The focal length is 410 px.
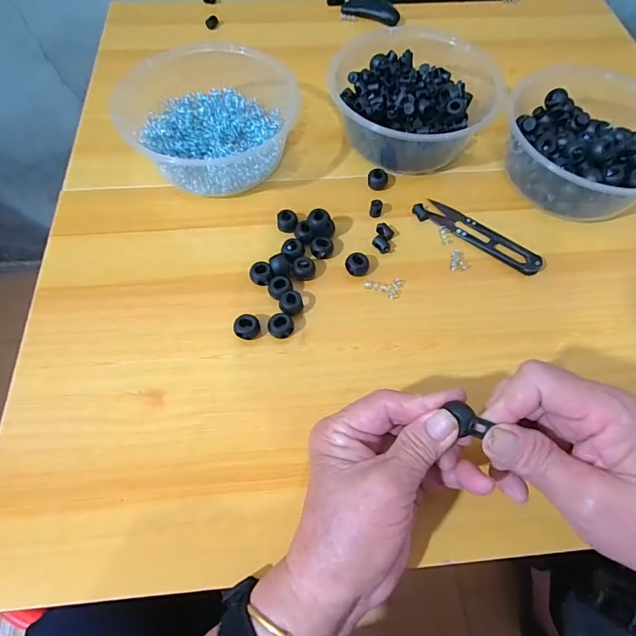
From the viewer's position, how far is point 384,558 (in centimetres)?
17.9

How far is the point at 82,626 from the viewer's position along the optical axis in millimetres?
238

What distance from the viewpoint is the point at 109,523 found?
230mm

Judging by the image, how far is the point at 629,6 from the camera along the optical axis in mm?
513

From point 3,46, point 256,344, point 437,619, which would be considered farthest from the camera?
point 437,619

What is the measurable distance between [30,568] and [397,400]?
214mm

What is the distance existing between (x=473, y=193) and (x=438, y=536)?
26.4 centimetres

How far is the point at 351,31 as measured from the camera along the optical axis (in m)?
0.459

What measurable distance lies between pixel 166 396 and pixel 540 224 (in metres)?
0.316

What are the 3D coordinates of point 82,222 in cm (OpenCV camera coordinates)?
(-18.6, -7.6, 32.5)

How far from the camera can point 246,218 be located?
0.335m

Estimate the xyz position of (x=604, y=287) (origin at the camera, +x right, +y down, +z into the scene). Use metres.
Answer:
(0.213, -0.023, 0.306)

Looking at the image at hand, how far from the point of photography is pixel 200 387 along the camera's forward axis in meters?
0.270

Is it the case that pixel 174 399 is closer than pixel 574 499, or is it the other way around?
pixel 574 499

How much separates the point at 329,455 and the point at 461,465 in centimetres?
6.8

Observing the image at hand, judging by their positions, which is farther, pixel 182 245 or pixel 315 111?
pixel 315 111

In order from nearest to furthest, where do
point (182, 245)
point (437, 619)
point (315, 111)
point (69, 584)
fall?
point (69, 584) < point (182, 245) < point (315, 111) < point (437, 619)

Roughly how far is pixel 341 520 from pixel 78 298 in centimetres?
23.7

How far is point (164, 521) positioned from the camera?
0.761 ft

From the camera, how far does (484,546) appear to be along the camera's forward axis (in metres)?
0.230

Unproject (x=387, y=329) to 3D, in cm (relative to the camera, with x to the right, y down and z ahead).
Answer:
(5.0, 0.8, 29.2)

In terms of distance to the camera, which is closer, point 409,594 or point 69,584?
point 69,584

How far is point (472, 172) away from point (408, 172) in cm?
5.7
